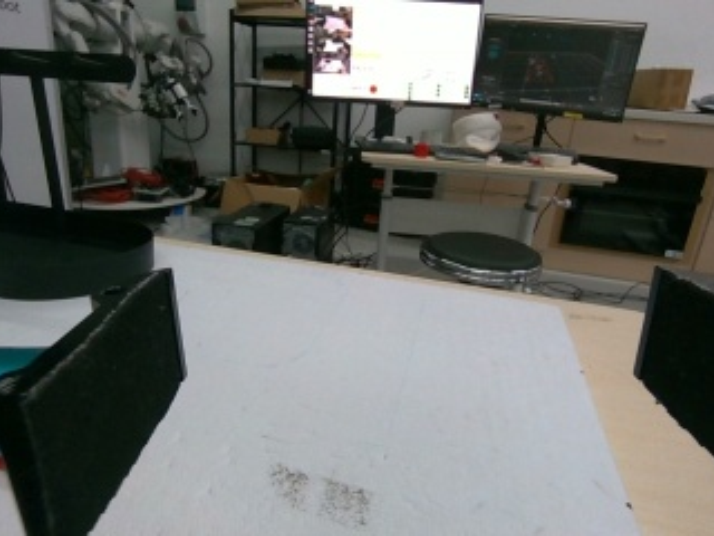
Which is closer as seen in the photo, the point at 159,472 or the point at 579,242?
the point at 159,472

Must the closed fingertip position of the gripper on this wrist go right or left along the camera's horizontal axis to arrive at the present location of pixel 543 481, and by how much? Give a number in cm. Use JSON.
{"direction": "right", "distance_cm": 8.7}

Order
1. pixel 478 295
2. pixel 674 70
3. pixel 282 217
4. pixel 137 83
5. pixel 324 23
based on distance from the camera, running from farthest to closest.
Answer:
pixel 137 83, pixel 674 70, pixel 282 217, pixel 324 23, pixel 478 295

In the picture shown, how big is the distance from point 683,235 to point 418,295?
2500 mm

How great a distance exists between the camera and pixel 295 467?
243mm

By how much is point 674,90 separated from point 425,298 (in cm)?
238.3

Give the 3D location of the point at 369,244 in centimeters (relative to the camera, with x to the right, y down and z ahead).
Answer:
(7.0, -13.6, 282.1)

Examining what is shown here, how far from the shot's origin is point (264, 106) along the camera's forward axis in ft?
11.09

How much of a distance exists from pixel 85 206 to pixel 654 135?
2.89 metres

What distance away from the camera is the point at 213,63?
3.34 meters

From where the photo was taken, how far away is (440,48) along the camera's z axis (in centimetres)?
168.7

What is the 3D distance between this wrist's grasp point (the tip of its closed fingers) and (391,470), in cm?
16.5

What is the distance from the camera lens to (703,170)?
2272mm

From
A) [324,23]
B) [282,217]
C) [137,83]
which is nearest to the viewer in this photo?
[324,23]

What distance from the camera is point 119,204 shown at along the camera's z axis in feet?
8.86

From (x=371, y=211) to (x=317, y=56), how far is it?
136.2 cm

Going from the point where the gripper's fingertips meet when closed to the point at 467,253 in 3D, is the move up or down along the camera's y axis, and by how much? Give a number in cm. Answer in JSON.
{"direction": "up", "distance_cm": 4.6}

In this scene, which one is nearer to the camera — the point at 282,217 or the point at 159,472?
the point at 159,472

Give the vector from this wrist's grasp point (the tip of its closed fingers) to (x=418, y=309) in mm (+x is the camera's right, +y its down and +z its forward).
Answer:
(47, 29, 326)

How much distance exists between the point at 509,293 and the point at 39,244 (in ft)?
1.66

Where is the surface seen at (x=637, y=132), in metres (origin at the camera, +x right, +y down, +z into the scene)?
(1.318, -0.636, 2.272)

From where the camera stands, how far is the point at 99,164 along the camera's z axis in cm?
289.7

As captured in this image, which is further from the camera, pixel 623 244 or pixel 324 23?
pixel 623 244

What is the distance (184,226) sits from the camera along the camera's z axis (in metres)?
2.76

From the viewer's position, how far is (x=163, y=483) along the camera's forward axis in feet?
0.74

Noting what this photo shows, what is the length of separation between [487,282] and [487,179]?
1.42 meters

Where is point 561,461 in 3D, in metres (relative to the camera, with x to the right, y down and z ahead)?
(0.111, 0.105, 0.263)
